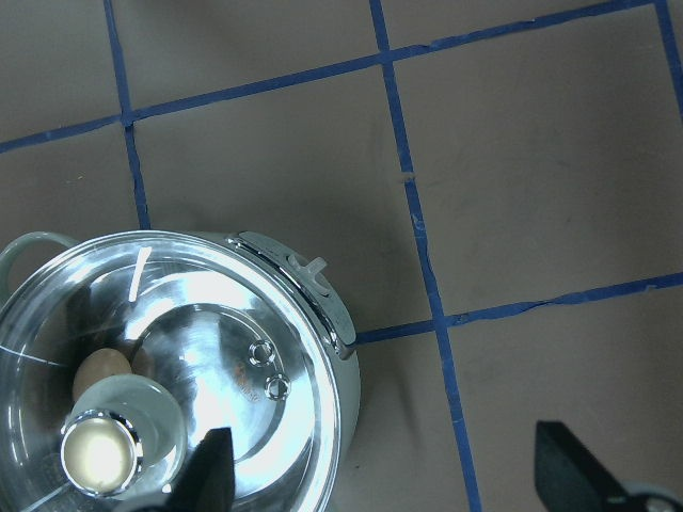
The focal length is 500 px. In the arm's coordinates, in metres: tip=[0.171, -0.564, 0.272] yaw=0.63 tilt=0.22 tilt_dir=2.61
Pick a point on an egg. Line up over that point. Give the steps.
Egg: pixel (105, 363)
Where the gripper would land: (387, 349)
Error right in the picture: about -0.216 m
Error up in the picture: about -0.002 m
Picture right, in the arm's axes = (cos(yaw), sin(yaw)) = (cos(0.63), sin(0.63)) = (0.808, 0.589)
Picture up, in the arm's axes = (-sin(yaw), cos(yaw)) = (-0.589, 0.808)
Move = error right * picture right + error up * picture up = -0.216 * (0.808, 0.589) + (-0.002) * (-0.589, 0.808) = (-0.173, -0.129) m
New position = tip + move = (0.171, -0.564) + (-0.173, -0.129) = (-0.002, -0.693) m
Distance to move = sqrt((-0.173)^2 + (-0.129)^2) = 0.216 m
Lined up before moving (within 0.02 m)? 0.216 >= 0.02, so no
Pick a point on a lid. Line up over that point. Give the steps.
Lid: pixel (203, 317)
Where the gripper would land: (387, 349)
Error right in the picture: about -0.145 m
Error up in the picture: about 0.032 m
Picture right, in the arm's axes = (cos(yaw), sin(yaw)) = (cos(0.63), sin(0.63)) = (0.808, 0.589)
Picture up, in the arm's axes = (-sin(yaw), cos(yaw)) = (-0.589, 0.808)
Move = error right * picture right + error up * picture up = -0.145 * (0.808, 0.589) + 0.032 * (-0.589, 0.808) = (-0.136, -0.060) m
New position = tip + move = (0.171, -0.564) + (-0.136, -0.060) = (0.035, -0.624) m
Distance to move = sqrt((-0.136)^2 + (-0.060)^2) = 0.149 m
Lined up before moving (within 0.02 m)? 0.149 >= 0.02, so no
